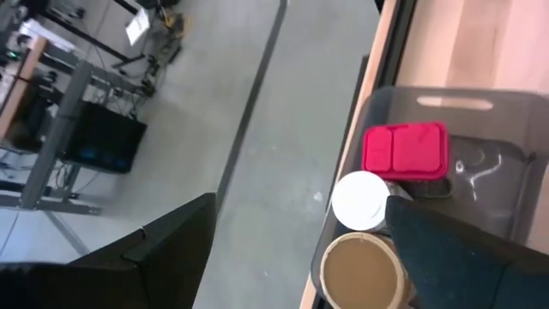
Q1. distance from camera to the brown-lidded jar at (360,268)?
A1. 0.19 meters.

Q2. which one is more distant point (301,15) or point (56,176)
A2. Point (56,176).

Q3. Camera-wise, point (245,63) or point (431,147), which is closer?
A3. Point (431,147).

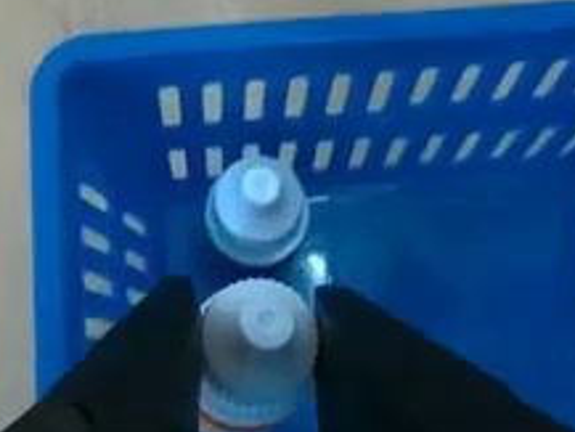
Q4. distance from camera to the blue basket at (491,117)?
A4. 0.16 meters.

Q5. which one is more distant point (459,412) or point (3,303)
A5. Point (3,303).

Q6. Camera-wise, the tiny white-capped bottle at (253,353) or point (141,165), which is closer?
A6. The tiny white-capped bottle at (253,353).

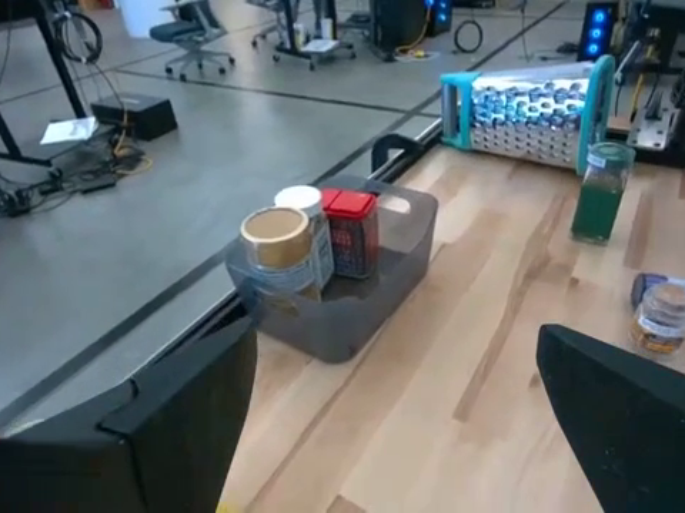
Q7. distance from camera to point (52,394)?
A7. 1.44 meters.

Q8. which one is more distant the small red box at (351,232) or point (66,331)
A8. Point (66,331).

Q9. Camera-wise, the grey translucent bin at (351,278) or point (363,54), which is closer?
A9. The grey translucent bin at (351,278).

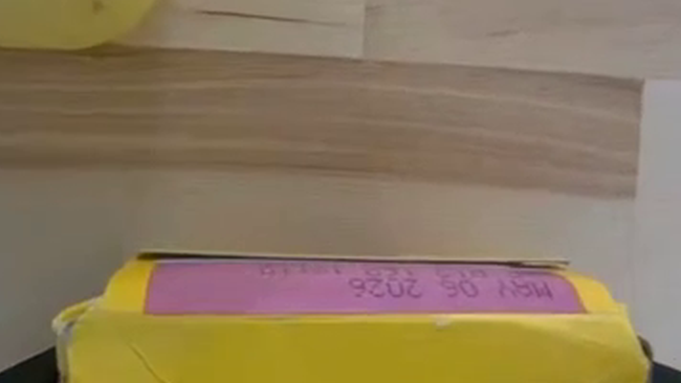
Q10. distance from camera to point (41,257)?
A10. 0.11 meters.

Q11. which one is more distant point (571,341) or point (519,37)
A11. Point (519,37).

